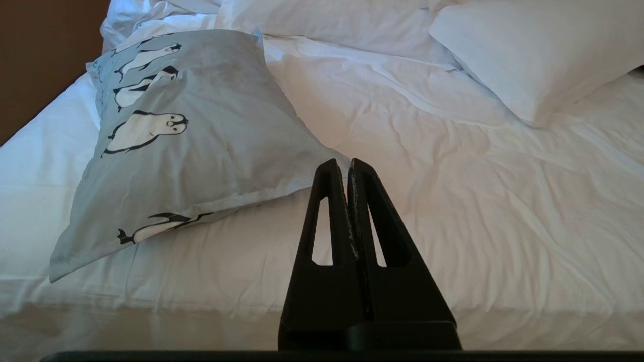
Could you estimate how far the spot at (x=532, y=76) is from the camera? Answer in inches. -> 29.0 inches
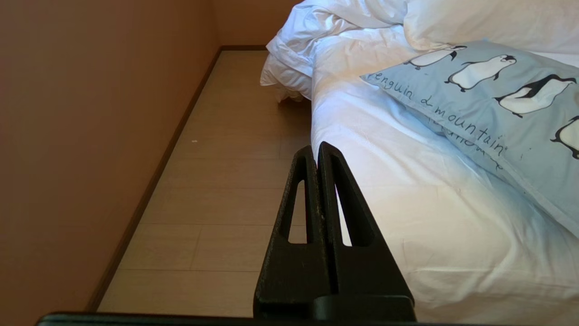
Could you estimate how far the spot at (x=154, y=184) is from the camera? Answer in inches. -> 54.0 inches
